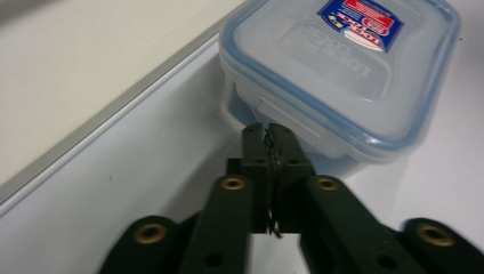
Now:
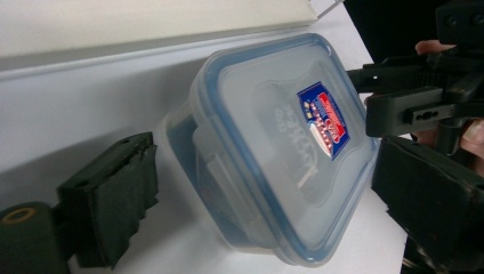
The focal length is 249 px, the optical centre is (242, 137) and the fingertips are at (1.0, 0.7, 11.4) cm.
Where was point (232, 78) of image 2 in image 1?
[247, 33]
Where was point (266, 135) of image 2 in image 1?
[298, 61]
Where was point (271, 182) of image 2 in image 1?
[318, 96]
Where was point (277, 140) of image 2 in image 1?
[312, 61]
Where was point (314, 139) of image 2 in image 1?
[354, 43]
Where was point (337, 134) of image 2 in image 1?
[382, 27]
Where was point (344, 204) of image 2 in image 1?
[422, 88]
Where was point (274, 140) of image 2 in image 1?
[308, 62]
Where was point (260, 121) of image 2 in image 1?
[288, 53]
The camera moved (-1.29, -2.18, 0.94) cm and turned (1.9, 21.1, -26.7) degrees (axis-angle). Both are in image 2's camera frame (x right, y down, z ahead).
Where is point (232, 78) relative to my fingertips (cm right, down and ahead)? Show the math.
Match in image 1: (247, 33)
Lens distortion: small
Without the rotation = (247, 33) rotated by (-1.9, -21.1, 26.7) degrees = (202, 32)
Shift in y = 32 - 78 = -46 px
Pixels from centre = 32 - 137 = -105 px
Depth = (focal length * move down - pixels from centre * move ahead) / shift = (249 * (-2.18) - (-105) * 0.94) / (-46) = (-542.82 - (-98.7)) / (-46) = -444.12 / (-46) = 9.7 cm
Right of the camera = (x - centre x) * depth / focal length = (232 - 242) * 9.7 / 249 = -0.4 cm
Down from the camera = (y - centre y) * depth / focal length = (78 - 137) * 9.7 / 249 = -2.3 cm
From the fingertips = (right, down, depth) - fingertips = (-0.4, -2.3, 9.7) - (1.0, 0.7, 11.4) = (-1.4, -3.0, -1.7) cm
Between the fingers? no
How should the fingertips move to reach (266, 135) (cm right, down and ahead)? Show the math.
Match in image 1: (298, 61)
Lens distortion: small
Without the rotation = (298, 61) rotated by (-1.9, -21.1, 26.7) degrees = (233, 83)
Shift in y = 83 - 135 = -52 px
Pixels from centre = 83 - 137 = -54 px
Depth = (focal length * move down - pixels from centre * move ahead) / shift = (249 * (-2.18) - (-54) * 0.94) / (-52) = (-542.82 - (-50.76)) / (-52) = -492.06 / (-52) = 9.5 cm
Right of the camera = (x - centre x) * depth / focal length = (266 - 242) * 9.5 / 249 = 0.9 cm
Down from the camera = (y - centre y) * depth / focal length = (135 - 137) * 9.5 / 249 = -0.1 cm
From the fingertips = (right, down, depth) - fingertips = (0.9, -0.1, 9.5) - (1.0, 0.7, 11.4) = (-0.1, -0.8, -1.9) cm
Between the fingers? maybe
